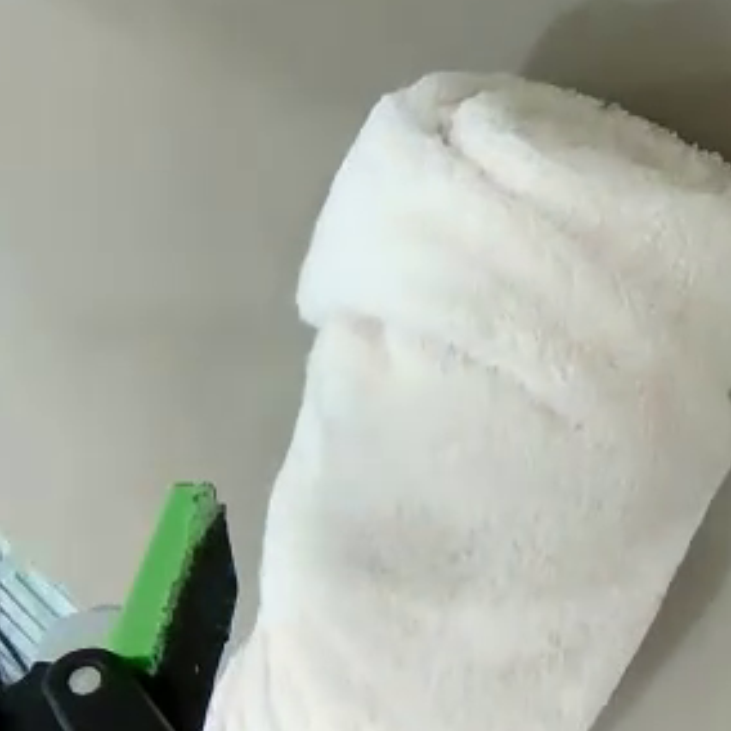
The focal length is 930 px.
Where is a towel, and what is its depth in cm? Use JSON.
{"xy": [531, 436], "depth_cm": 12.8}
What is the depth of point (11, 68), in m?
0.267
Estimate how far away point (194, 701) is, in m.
0.111
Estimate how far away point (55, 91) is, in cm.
25.9
